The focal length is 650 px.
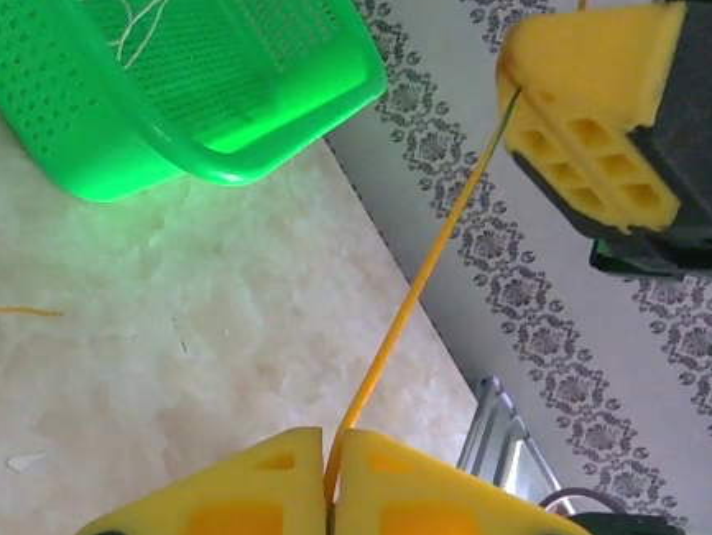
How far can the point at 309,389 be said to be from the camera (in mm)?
435

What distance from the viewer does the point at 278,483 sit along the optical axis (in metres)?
0.076

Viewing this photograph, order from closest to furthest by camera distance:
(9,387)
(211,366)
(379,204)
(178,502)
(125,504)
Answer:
1. (178,502)
2. (9,387)
3. (125,504)
4. (211,366)
5. (379,204)

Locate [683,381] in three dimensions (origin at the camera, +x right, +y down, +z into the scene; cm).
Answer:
(32.5, 11.2, 66.3)

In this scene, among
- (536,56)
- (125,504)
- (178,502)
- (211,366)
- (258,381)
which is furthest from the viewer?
(258,381)

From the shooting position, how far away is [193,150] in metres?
0.269

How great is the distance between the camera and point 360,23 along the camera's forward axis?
0.562 meters

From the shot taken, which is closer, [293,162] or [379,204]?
[293,162]

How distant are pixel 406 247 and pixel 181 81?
1.113 ft

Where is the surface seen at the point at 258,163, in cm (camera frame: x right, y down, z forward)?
(-4.7, -5.0, 31.0)

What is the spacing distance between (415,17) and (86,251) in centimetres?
45.5

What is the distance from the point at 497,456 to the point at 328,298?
261 mm

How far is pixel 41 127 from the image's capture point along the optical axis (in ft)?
0.971

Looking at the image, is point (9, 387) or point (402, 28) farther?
point (402, 28)

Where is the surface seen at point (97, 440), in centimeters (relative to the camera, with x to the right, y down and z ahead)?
(-11.4, 7.6, 28.5)

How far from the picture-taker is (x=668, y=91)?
153 millimetres

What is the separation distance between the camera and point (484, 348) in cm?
72.3

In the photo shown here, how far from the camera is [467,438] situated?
0.605 metres

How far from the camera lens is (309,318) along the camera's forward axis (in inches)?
18.63

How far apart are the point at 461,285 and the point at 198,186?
367mm

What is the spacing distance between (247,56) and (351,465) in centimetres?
53.4

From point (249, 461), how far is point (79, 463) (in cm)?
22.6

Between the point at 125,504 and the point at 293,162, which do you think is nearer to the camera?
the point at 125,504
